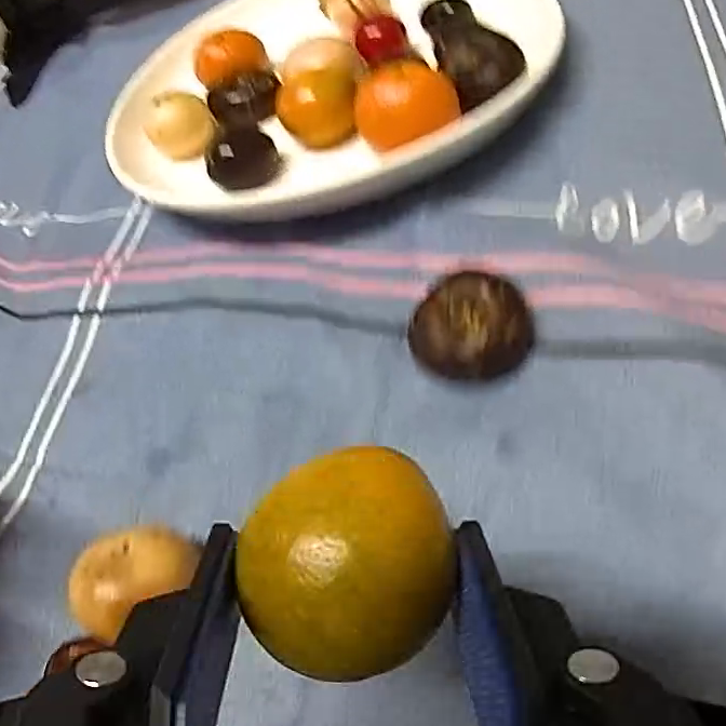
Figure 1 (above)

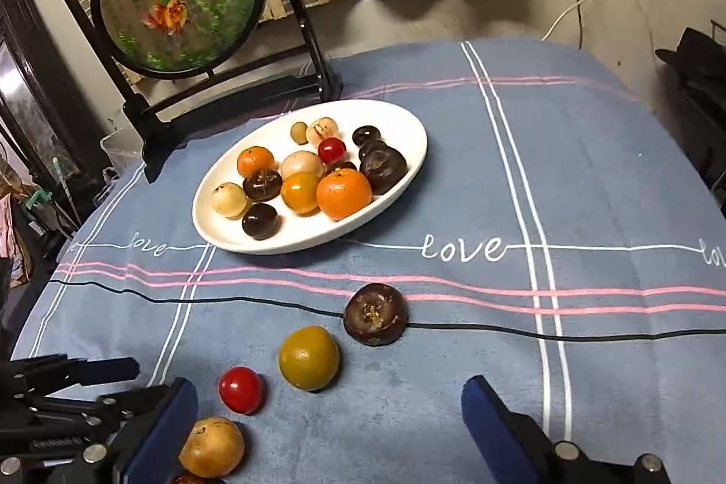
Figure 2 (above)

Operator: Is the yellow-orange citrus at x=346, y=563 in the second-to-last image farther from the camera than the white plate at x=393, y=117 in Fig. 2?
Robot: nope
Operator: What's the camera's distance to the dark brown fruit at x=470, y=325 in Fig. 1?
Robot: approximately 0.220 metres
